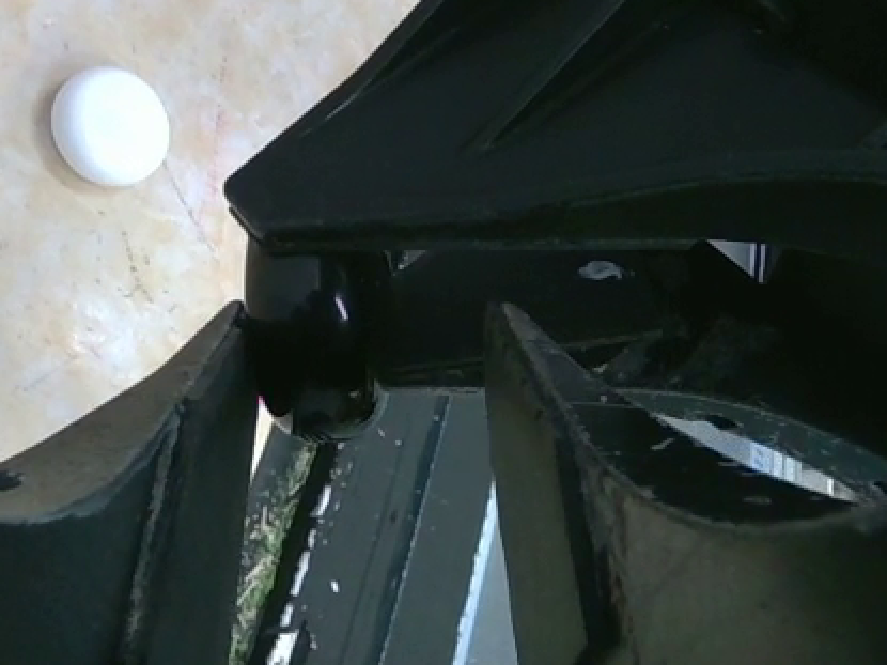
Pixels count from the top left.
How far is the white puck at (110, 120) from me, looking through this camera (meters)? It's 0.332 meters away.
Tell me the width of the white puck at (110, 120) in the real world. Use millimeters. 45 millimeters wide.
